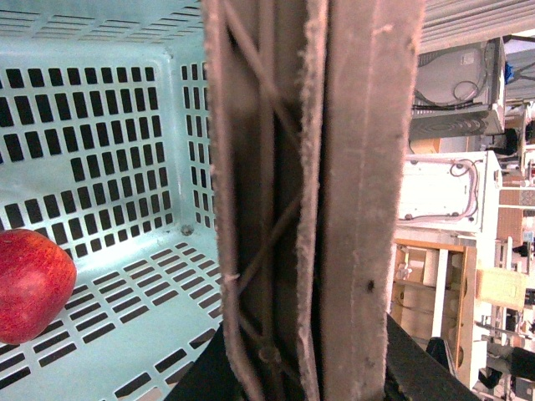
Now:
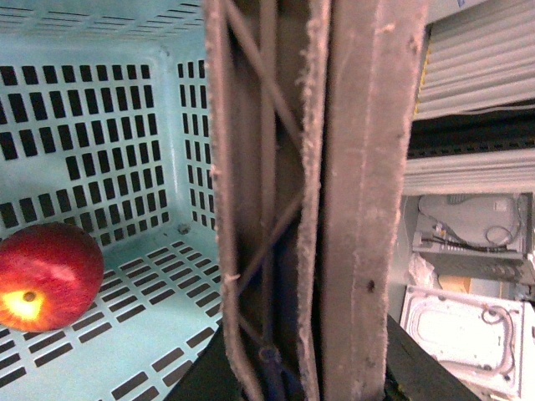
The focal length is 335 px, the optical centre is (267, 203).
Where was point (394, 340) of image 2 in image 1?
on the gripper
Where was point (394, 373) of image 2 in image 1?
on the gripper
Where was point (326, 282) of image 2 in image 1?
on the gripper
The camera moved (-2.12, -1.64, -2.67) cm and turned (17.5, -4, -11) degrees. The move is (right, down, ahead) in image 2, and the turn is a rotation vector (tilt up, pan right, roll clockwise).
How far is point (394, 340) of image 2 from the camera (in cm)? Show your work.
Same point in image 1: it moves with the camera, so can't triangulate
Estimated depth ≈ 6.8 cm
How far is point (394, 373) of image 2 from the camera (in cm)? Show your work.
Same point in image 1: it moves with the camera, so can't triangulate
Estimated depth ≈ 6.0 cm
